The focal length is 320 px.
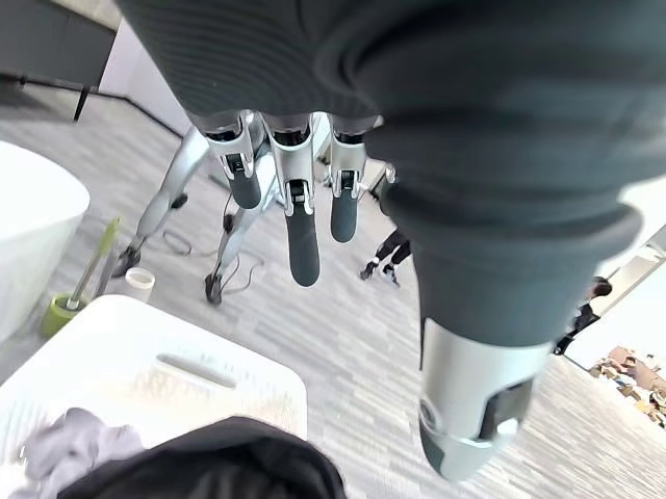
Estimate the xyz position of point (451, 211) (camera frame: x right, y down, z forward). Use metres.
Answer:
(0.023, -0.012, 0.069)

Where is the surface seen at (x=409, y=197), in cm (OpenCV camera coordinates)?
(1.6, -1.6, 7.5)

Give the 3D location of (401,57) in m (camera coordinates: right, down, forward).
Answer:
(0.011, -0.037, 0.057)

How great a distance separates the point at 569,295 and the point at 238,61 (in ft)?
0.327

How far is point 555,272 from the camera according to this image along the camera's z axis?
0.077 meters

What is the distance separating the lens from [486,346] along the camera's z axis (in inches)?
3.46

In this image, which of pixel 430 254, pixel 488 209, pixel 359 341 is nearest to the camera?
pixel 488 209

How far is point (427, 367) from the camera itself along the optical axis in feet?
0.344

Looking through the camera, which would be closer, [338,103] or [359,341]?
[338,103]

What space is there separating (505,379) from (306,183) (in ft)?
0.387

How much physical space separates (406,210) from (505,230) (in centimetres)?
2.2

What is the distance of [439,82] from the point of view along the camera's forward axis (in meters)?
0.056

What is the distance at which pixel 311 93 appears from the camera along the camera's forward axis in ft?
0.284

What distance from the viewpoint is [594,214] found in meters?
0.072

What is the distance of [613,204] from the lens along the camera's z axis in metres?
0.071

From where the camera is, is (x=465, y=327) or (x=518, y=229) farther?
(x=465, y=327)

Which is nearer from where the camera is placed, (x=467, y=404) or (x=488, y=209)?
(x=488, y=209)

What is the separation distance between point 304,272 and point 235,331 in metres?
1.106

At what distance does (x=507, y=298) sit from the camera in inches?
3.21

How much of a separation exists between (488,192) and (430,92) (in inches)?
0.84

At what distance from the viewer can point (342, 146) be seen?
0.519 ft

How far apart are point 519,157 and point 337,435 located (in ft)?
3.782

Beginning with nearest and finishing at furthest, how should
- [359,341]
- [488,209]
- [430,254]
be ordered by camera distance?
[488,209] < [430,254] < [359,341]
